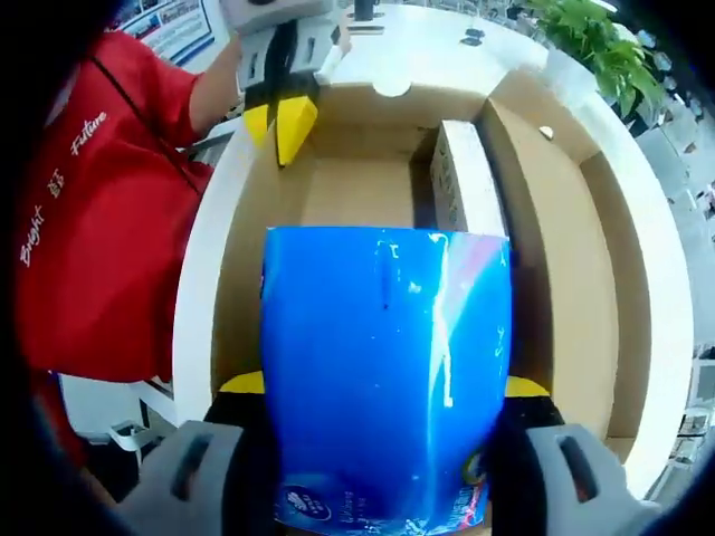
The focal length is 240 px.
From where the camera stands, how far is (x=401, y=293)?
0.240 feet

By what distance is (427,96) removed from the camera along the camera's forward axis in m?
0.137

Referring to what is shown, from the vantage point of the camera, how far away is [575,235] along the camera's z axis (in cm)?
11.6

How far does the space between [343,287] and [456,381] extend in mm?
47

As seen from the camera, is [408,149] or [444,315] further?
[408,149]

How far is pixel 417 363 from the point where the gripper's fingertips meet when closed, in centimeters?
6.6

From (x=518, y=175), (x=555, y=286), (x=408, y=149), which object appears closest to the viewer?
(x=555, y=286)

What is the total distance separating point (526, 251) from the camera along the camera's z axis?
0.352 ft

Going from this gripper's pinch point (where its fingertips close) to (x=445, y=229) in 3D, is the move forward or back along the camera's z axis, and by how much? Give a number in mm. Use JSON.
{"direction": "forward", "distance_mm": 43}

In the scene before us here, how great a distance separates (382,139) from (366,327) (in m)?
0.178

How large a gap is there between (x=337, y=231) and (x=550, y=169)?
16.3 cm

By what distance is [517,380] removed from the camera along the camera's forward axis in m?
0.086

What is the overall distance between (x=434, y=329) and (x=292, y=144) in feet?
0.459

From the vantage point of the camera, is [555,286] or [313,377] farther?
[555,286]

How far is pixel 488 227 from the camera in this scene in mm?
122

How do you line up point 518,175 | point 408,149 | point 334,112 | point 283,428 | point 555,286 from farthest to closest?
point 408,149, point 334,112, point 518,175, point 555,286, point 283,428

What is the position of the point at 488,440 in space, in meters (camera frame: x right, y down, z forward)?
(0.041, 0.062, 0.062)

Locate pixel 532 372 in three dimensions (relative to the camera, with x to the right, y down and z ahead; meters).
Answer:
(0.079, 0.051, 0.091)

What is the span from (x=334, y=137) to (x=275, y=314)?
0.583 feet

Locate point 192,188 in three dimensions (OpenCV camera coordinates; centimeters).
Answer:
(-23.3, -10.6, 21.6)

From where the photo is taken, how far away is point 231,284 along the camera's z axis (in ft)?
0.328

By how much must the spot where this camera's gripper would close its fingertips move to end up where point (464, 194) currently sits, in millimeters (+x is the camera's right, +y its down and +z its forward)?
(42, -101, 2)

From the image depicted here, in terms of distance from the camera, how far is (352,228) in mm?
77

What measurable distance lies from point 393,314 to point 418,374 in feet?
0.067

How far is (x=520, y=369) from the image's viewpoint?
0.101 metres

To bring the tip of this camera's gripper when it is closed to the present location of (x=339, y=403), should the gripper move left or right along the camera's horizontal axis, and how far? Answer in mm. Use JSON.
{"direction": "left", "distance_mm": 23}

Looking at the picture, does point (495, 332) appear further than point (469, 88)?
No
